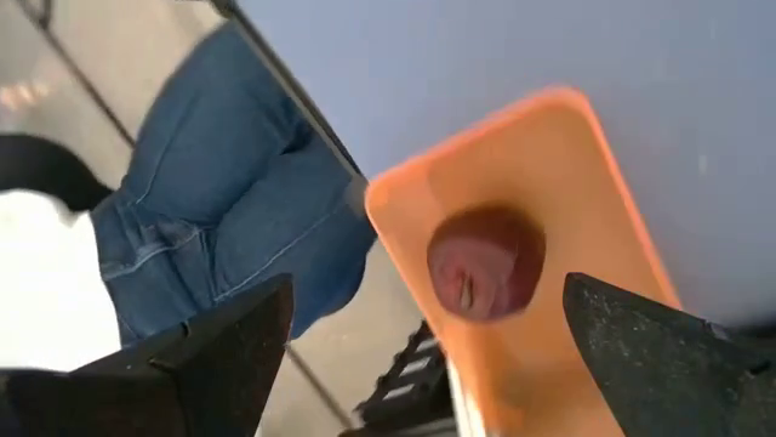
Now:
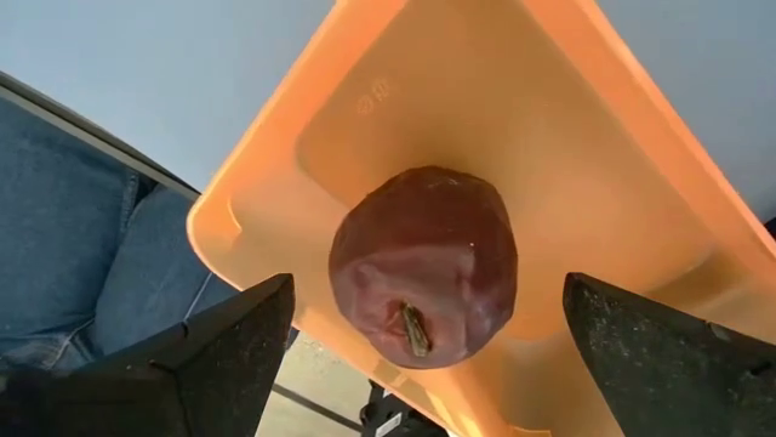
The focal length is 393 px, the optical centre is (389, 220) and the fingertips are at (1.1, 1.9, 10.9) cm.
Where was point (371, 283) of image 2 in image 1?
[454, 257]
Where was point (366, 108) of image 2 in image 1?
[484, 160]
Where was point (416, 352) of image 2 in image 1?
[462, 304]
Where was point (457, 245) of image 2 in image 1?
[508, 253]
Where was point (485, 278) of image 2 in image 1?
[516, 276]
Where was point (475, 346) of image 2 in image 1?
[496, 313]
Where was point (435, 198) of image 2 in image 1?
[505, 222]
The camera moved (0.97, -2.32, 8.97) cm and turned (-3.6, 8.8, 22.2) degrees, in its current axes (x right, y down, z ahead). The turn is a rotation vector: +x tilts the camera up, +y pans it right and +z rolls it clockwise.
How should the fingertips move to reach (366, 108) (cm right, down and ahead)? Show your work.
Match in image 1: (484, 160)
Lens distortion: small
Corrected for the turn = (484, 160) rotated by (3.6, -8.8, -22.2) degrees = (390, 117)
Shift in x = 390 - 366 = 24 px
Pixels from centre = 390 - 389 = 1 px
Depth = (focal length × move right - pixels from centre × move ahead) / shift = (393 × 0.97 - 1 × 8.97) / 24 = (381.21 - 8.97) / 24 = 372.24 / 24 = 15.5 cm
Right of the camera = (x - centre x) × depth / focal length = (366 - 389) × 15.5 / 393 = -0.9 cm
Down from the camera = (y - centre y) × depth / focal length = (108 - 220) × 15.5 / 393 = -4.4 cm
From the fingertips = (right, down, depth) - fingertips = (-0.9, -4.4, 15.5) - (1.1, 1.9, 10.9) = (-2.0, -6.3, 4.6) cm
Would the fingertips close on that exact spot? no
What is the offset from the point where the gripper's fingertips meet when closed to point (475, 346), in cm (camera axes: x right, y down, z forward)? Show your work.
Match in image 1: (496, 313)
Lens distortion: small
Corrected for the turn = (496, 313) rotated by (3.6, -8.8, -22.2) degrees = (455, 251)
Shift in y = 251 - 346 = -95 px
Pixels from centre = 251 - 220 = 31 px
Depth = (focal length × move down - pixels from centre × move ahead) / shift = (393 × (-2.32) - 31 × 8.97) / (-95) = (-911.76 - 278.07) / (-95) = -1189.83 / (-95) = 12.5 cm
Right of the camera = (x - centre x) × depth / focal length = (475 - 389) × 12.5 / 393 = 2.7 cm
Down from the camera = (y - centre y) × depth / focal length = (346 - 220) × 12.5 / 393 = 4.0 cm
From the fingertips = (right, down, depth) - fingertips = (2.7, 4.0, 12.5) - (1.1, 1.9, 10.9) = (1.6, 2.1, 1.6) cm
Would the fingertips close on that exact spot? no
